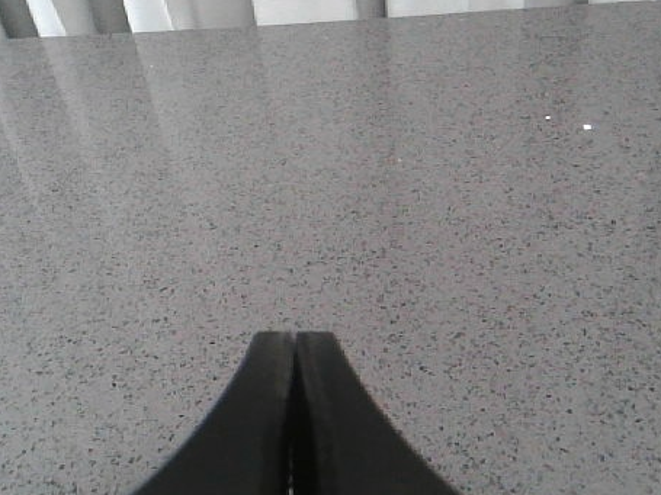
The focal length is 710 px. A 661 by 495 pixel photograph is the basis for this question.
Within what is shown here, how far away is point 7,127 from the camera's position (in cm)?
60.3

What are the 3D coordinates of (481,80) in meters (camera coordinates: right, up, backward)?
(0.121, 0.134, -0.576)

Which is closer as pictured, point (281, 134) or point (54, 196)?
point (54, 196)

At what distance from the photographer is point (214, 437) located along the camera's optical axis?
0.266ft

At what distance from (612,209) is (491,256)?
0.273 ft

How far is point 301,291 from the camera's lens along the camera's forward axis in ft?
1.348

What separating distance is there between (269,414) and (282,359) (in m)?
0.015

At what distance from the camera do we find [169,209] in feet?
1.591

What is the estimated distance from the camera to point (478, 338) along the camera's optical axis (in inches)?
14.62

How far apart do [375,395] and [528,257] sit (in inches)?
5.04

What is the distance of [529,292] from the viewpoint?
0.393 metres

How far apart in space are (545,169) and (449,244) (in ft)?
0.325

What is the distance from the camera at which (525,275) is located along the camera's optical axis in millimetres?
404

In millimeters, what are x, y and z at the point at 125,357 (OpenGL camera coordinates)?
(-111, -60, -385)

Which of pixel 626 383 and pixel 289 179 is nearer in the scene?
pixel 626 383

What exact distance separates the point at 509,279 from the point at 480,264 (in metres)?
0.019

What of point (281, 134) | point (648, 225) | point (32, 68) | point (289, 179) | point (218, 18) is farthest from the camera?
point (218, 18)

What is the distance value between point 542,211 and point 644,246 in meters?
0.059

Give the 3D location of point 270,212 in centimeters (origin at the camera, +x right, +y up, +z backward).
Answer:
(-3.9, 2.3, -47.0)

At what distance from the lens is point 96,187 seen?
51.5 cm

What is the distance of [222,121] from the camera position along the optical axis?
1.877 feet

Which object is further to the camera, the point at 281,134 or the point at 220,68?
the point at 220,68

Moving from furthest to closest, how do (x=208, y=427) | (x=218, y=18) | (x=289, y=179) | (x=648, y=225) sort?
(x=218, y=18) → (x=289, y=179) → (x=648, y=225) → (x=208, y=427)
